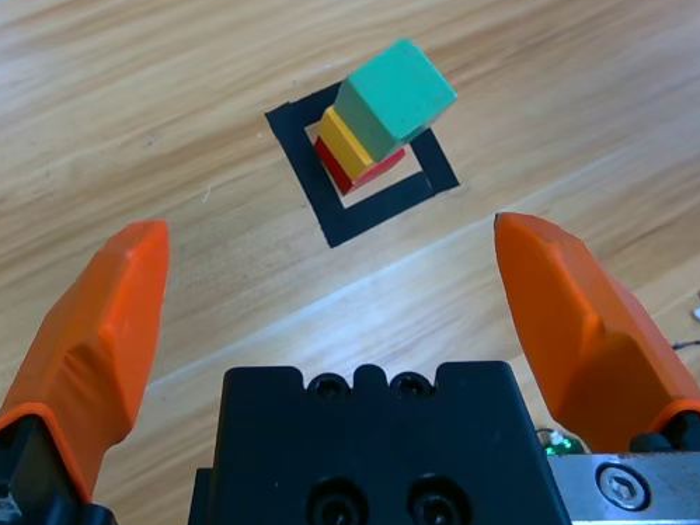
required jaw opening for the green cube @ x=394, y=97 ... 5.2 cm
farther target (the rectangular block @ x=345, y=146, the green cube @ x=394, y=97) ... the rectangular block
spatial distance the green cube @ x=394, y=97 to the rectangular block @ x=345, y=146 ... 5.1 cm
